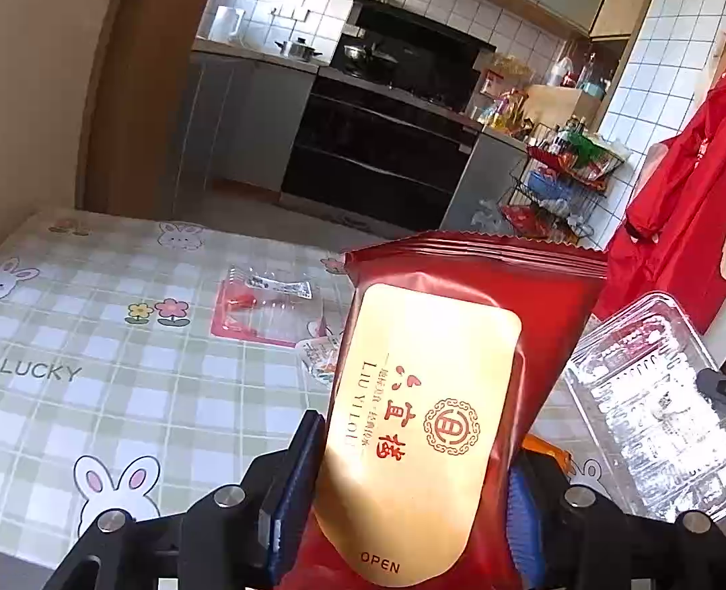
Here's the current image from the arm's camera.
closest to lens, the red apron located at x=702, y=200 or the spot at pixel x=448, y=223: the red apron located at x=702, y=200
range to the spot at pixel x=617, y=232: 114 centimetres
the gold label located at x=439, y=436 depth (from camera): 9 centimetres
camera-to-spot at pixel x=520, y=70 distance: 224 centimetres
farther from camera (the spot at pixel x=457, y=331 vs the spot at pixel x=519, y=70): the spot at pixel x=519, y=70
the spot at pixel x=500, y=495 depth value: 9 centimetres
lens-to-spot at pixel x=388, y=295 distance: 11 centimetres
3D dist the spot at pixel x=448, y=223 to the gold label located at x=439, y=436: 225 centimetres
